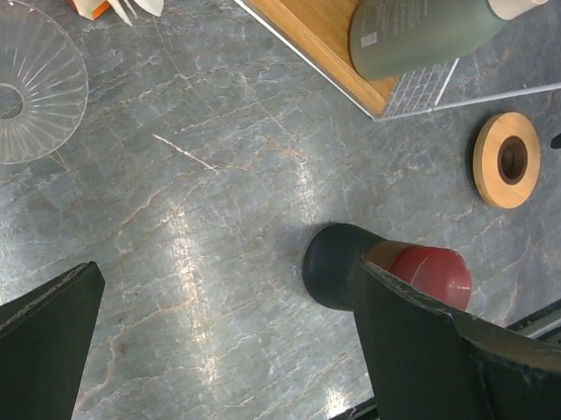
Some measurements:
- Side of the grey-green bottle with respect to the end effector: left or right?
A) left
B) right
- B)
